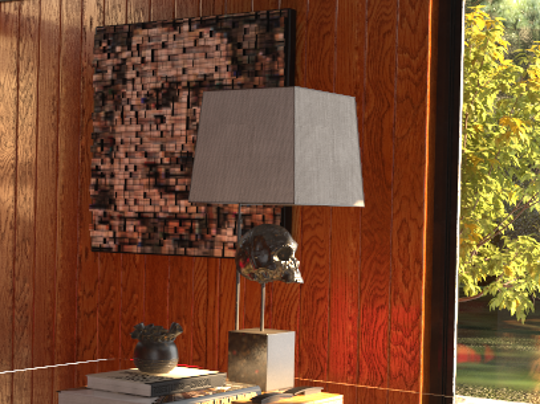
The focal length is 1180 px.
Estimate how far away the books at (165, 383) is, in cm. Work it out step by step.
Edge pixels: (86, 384), (226, 378)
True size: about 31.4 cm
Size in the image = sqrt((226 - 86)^2 + (384 - 378)^2) = 140 px
Depth = focal length * true size / size in the image = 1180 * 31.4 / 140 = 264.7 cm
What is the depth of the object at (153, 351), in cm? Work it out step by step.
Edge pixels: (155, 325), (155, 374)
True size: about 11.1 cm
Size in the image = 374 - 325 = 49 px
Depth = focal length * true size / size in the image = 1180 * 11.1 / 49 = 267.3 cm
